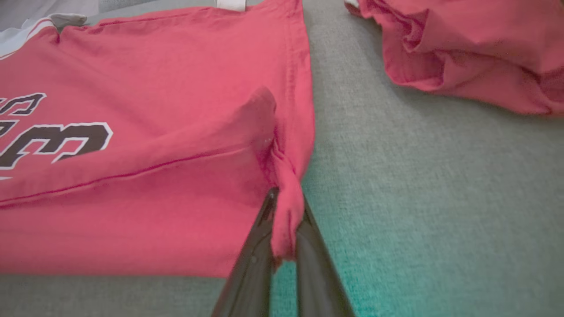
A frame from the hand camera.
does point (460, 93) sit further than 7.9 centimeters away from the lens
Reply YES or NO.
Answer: YES
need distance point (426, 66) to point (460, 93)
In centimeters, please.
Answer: ~2.9 centimeters
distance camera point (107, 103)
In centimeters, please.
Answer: ~15.2 centimeters
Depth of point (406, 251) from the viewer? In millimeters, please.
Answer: ~106 millimeters
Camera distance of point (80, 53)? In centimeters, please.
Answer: ~18.1 centimeters
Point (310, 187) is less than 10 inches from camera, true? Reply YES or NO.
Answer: YES
